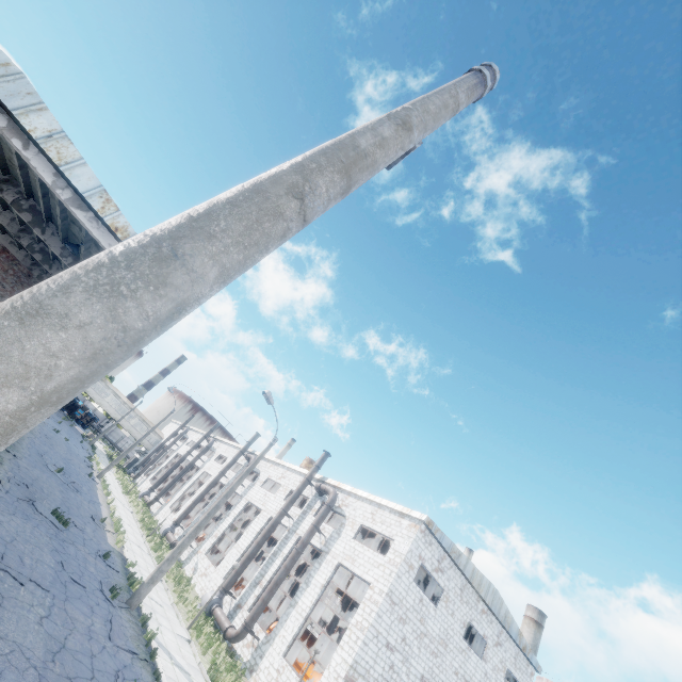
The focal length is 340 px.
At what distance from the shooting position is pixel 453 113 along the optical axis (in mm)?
2955

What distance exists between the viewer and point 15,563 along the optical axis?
1028 centimetres

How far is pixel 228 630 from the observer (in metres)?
19.5

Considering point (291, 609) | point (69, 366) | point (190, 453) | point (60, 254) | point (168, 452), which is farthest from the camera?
point (168, 452)

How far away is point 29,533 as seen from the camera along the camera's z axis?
12.7 m

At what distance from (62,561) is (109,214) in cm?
1259

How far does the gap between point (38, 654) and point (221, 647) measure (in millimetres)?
14063

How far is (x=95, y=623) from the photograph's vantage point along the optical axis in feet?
36.1

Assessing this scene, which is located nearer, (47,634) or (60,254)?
(47,634)

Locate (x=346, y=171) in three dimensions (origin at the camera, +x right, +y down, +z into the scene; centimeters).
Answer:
(3, -100, 200)

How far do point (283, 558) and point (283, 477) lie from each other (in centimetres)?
815

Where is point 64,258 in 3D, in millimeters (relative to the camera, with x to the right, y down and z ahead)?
(-12532, -3743, 15453)

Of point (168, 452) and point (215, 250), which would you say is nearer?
point (215, 250)

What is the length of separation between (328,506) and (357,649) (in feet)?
26.1

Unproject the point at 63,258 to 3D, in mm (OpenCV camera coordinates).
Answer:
(-12561, -3737, 15430)

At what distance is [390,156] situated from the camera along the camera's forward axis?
2.34m

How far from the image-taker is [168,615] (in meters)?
16.8

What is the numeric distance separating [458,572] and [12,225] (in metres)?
33.1

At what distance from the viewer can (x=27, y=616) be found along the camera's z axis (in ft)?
28.8

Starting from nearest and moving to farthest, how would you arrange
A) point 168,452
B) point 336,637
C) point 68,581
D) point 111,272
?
point 111,272 < point 68,581 < point 336,637 < point 168,452

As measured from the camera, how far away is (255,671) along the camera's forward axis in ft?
59.0

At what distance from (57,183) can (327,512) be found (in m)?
22.0

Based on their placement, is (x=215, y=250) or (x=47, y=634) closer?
(x=215, y=250)
